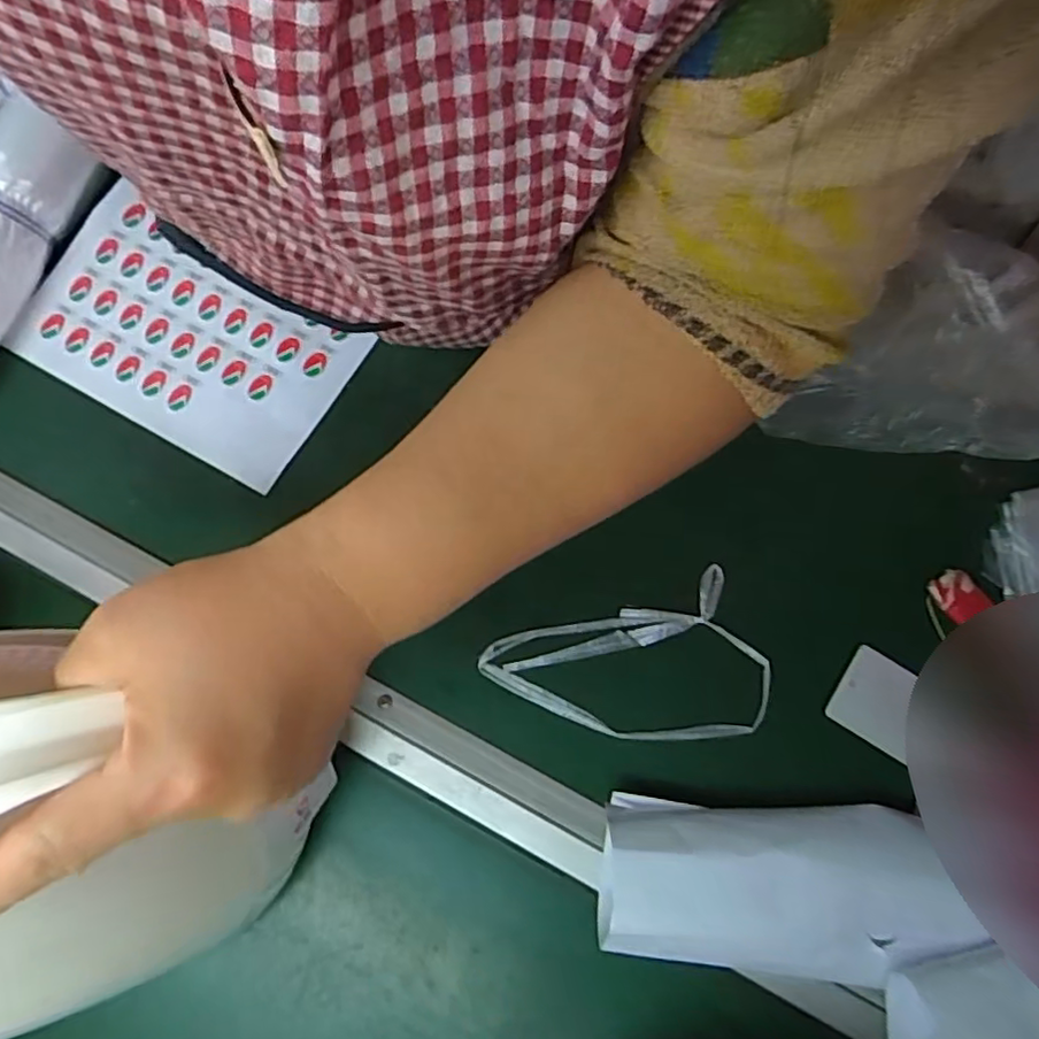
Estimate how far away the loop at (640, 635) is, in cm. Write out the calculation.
Edges: (477, 669), (725, 582)
Real size ≈ 15.7 cm
Apparent size = √((725 − 477)² + (669 − 582)²) = 263 px
Focal length ≈ 700 px
Distance = focal length × real size / apparent size = 700 × 15.7 / 263 = 41.8 cm
